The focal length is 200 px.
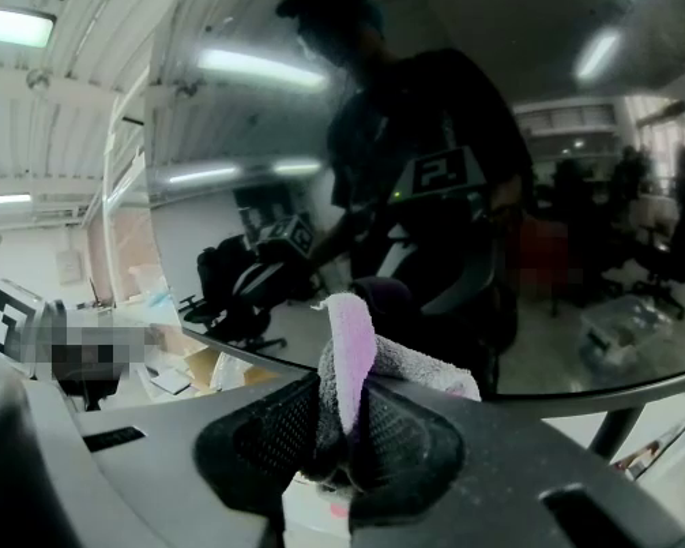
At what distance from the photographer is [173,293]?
286 mm

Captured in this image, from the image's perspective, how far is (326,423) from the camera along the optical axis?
8.9 centimetres

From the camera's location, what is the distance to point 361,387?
86 mm

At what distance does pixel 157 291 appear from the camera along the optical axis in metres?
0.442

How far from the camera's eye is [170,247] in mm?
253

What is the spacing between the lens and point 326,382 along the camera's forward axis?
9.0 centimetres

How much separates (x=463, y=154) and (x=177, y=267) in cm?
36.0

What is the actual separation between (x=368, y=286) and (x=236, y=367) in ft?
1.379

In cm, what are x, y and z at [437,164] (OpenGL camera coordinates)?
(5.8, 6.5, -10.9)

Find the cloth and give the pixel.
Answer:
(364,357)

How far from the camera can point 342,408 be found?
0.083 m

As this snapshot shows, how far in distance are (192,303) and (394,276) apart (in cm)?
28.8

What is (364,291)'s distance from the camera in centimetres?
14.1

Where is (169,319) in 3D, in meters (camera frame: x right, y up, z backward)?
(-0.427, -0.117, -0.412)
